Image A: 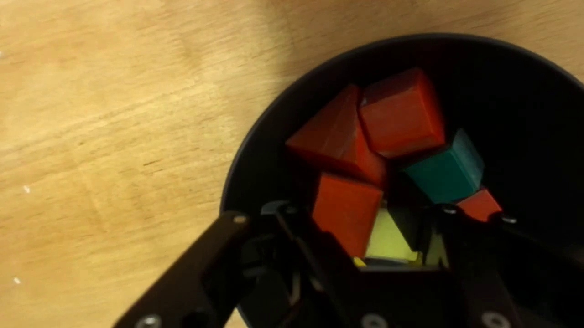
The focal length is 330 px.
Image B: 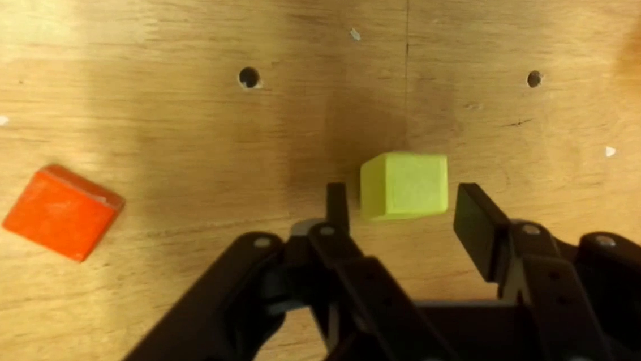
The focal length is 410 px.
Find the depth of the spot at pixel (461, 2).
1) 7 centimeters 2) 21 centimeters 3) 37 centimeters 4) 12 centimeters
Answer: 2
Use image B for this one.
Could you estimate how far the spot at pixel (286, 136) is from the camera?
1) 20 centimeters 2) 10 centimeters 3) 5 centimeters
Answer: 1
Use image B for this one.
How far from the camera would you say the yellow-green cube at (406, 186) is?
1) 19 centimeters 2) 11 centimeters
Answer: 1
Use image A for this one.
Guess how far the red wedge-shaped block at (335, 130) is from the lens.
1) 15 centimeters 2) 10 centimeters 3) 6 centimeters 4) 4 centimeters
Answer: 1
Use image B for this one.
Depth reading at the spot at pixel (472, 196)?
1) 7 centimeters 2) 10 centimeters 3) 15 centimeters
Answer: 3
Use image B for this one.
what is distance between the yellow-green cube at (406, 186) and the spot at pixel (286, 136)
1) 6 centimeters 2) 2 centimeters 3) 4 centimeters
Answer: 1
